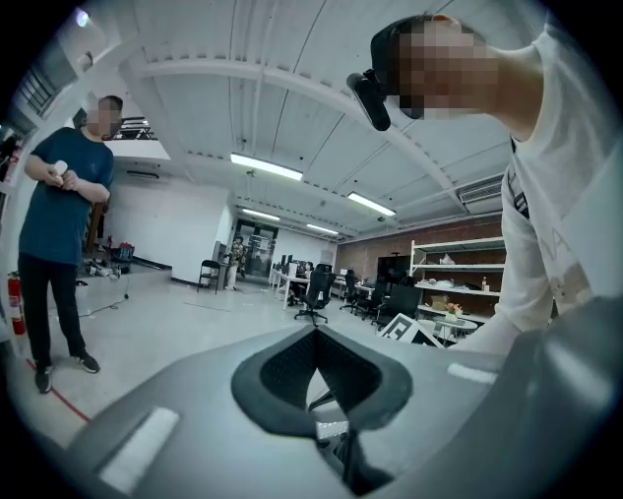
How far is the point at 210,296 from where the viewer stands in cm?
289.5

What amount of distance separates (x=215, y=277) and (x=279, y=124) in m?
3.424

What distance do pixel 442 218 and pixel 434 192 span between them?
35.26 inches

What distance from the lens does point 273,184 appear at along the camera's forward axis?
3.538 m

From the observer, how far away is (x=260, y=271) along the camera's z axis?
5.436 metres

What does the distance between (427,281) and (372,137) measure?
9.453 feet

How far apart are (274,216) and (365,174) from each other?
315.9 centimetres

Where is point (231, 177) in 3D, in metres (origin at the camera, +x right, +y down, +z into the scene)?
(-2.042, -1.841, 3.345)

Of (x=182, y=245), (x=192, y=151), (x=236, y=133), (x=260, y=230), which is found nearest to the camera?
(x=236, y=133)

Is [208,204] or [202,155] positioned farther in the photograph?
[208,204]

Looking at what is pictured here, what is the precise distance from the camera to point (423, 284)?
2582mm

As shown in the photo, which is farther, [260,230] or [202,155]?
[260,230]

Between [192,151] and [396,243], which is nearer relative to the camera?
[192,151]

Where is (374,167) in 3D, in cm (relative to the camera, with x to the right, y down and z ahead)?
(112.5, -147.2, 235.7)

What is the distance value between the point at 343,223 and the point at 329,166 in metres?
3.069

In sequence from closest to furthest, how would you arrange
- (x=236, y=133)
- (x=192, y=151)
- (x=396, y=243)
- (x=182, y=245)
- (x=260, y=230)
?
(x=236, y=133)
(x=192, y=151)
(x=182, y=245)
(x=396, y=243)
(x=260, y=230)

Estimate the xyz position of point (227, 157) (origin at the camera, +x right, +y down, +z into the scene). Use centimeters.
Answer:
(-173.9, -190.2, 258.0)

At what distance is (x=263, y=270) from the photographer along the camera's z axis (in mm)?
5483

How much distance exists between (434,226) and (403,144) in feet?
8.664

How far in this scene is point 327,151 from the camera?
2.201m

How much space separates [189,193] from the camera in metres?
3.381

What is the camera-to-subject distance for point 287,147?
2230 millimetres

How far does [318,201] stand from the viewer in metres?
4.083
